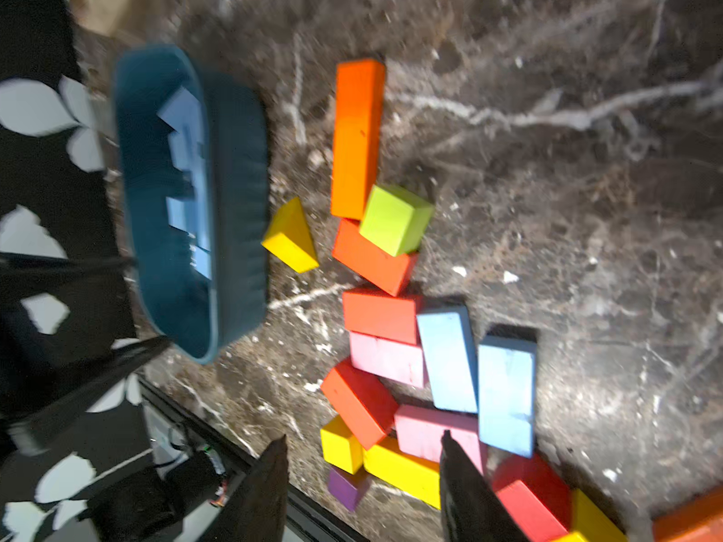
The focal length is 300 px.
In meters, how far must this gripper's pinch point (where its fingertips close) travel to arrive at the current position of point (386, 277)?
0.123

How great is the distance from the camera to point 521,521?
0.541 ft

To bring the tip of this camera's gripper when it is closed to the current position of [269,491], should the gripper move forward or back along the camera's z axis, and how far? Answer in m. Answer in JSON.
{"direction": "back", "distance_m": 0.019}

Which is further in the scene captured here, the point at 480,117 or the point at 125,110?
the point at 125,110

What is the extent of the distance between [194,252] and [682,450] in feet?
1.387

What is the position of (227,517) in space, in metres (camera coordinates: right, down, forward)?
(-0.028, 0.049, 0.063)

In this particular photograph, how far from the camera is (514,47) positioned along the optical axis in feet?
0.509

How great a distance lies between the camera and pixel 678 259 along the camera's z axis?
13.4cm

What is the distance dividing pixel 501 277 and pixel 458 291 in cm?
2.7

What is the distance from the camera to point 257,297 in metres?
0.293

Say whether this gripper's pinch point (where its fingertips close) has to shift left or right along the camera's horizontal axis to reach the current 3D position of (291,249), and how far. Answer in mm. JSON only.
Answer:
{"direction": "left", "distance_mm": 58}

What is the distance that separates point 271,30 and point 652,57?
0.800 feet

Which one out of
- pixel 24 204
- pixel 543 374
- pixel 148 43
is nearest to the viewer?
pixel 543 374

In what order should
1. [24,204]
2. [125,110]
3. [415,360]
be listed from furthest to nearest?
[24,204] → [125,110] → [415,360]

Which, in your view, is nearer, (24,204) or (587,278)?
(587,278)

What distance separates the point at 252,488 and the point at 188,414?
0.528m

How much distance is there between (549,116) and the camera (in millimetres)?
152

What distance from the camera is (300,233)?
251 millimetres

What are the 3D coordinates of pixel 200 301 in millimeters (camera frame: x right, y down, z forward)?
(-198, 36, 371)

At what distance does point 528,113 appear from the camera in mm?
157

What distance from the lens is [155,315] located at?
1.108 feet

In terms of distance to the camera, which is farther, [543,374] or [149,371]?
[149,371]

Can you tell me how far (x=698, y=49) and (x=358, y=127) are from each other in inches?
6.06

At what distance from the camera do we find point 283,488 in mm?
87

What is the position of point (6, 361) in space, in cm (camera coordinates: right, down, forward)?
(-20.3, 4.8, 17.0)

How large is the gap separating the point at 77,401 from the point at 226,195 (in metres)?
0.150

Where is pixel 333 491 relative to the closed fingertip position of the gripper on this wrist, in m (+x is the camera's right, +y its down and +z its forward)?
(-0.024, 0.126, 0.165)
